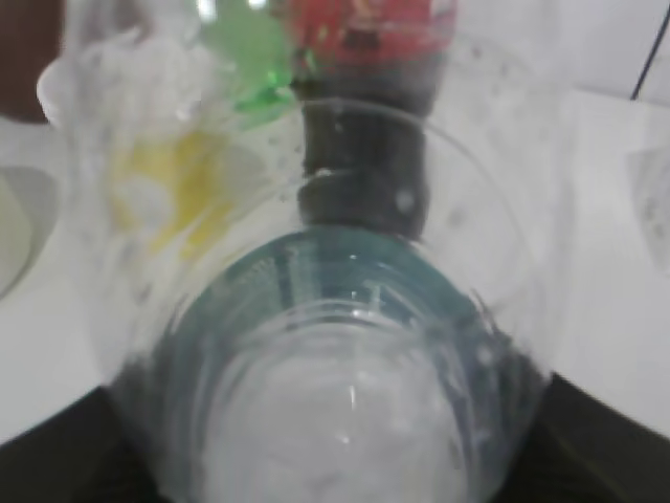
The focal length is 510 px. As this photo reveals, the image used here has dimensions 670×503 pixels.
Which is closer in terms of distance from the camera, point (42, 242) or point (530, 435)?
point (530, 435)

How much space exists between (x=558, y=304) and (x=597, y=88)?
0.620 feet

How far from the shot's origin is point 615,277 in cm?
21.1

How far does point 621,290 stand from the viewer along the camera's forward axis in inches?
8.10

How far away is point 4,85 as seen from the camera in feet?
0.968

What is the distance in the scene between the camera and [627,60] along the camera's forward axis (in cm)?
32.0

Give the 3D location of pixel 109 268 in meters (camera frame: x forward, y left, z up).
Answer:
(0.220, 0.097, -0.015)

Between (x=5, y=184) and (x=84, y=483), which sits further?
(x=5, y=184)

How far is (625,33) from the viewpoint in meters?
0.312

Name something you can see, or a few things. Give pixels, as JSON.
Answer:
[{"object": "cestbon", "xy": [336, 346]}]

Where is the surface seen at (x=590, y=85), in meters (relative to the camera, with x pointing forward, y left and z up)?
(0.331, -0.162, 0.094)

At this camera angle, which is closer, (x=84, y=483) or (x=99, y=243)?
(x=84, y=483)

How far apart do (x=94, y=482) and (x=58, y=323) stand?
0.548 feet

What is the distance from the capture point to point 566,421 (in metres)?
0.072

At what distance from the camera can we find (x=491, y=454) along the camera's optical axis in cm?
8.2

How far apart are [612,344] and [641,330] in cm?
1.5

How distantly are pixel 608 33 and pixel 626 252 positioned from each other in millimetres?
167

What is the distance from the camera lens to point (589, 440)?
0.067 m
